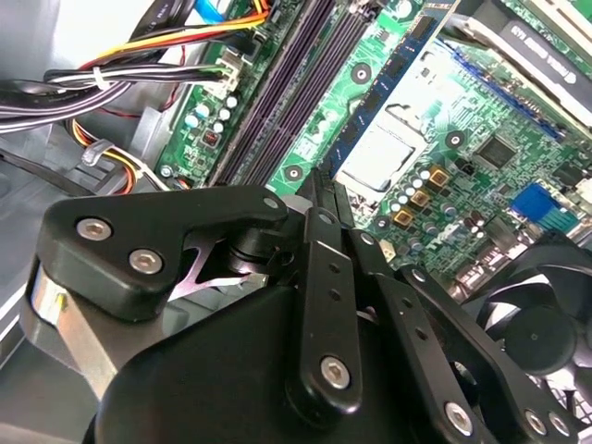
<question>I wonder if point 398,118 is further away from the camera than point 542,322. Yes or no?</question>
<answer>Yes</answer>
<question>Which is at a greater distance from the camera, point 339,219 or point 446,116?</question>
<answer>point 446,116</answer>
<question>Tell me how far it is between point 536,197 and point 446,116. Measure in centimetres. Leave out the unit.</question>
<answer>8.8</answer>
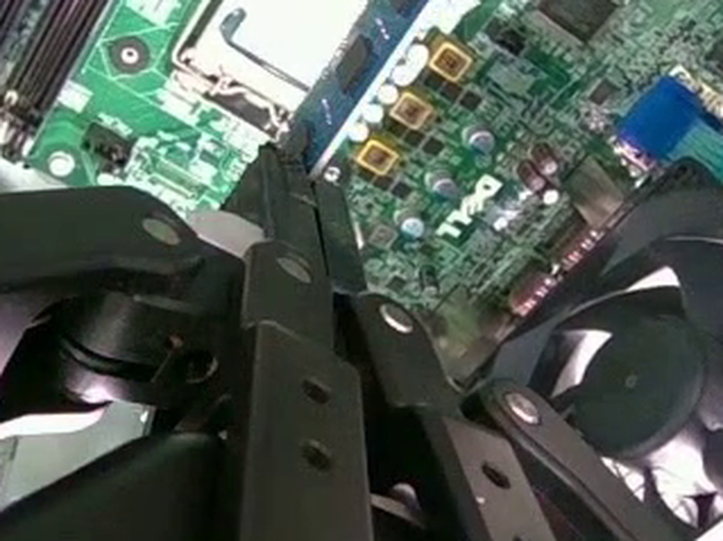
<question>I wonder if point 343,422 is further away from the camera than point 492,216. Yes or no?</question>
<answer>No</answer>
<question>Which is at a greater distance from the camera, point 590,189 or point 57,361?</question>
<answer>point 590,189</answer>
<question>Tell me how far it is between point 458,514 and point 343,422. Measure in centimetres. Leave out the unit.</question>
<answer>1.4</answer>
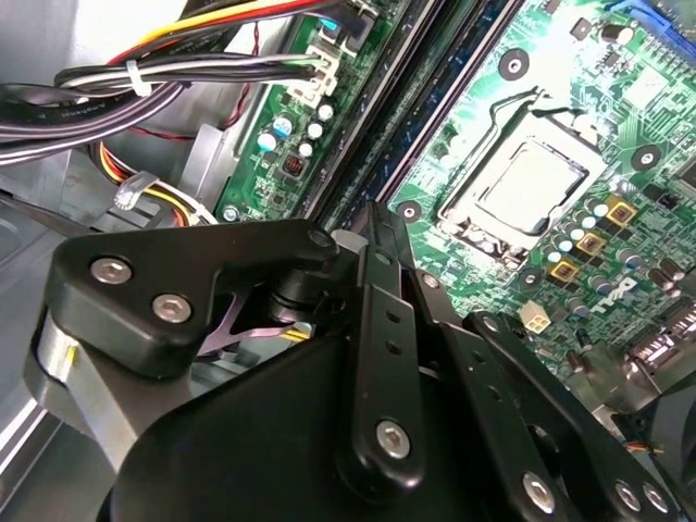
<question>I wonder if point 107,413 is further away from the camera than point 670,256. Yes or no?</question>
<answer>No</answer>
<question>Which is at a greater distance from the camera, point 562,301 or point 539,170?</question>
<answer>point 562,301</answer>
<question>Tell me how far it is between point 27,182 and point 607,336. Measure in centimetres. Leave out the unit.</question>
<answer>28.9</answer>
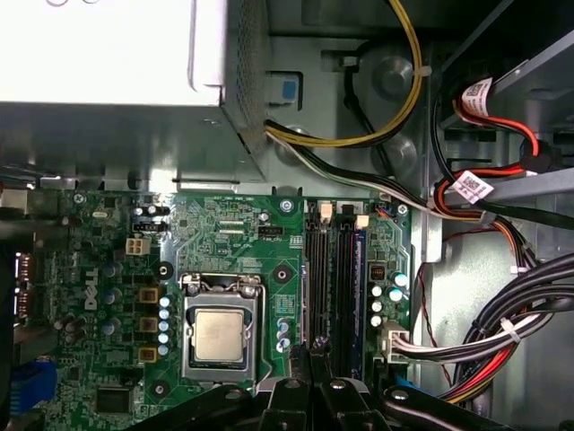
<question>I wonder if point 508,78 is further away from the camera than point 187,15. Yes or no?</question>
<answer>Yes</answer>
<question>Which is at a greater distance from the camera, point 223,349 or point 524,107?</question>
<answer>point 223,349</answer>
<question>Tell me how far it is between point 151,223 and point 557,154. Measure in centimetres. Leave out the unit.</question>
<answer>21.5</answer>
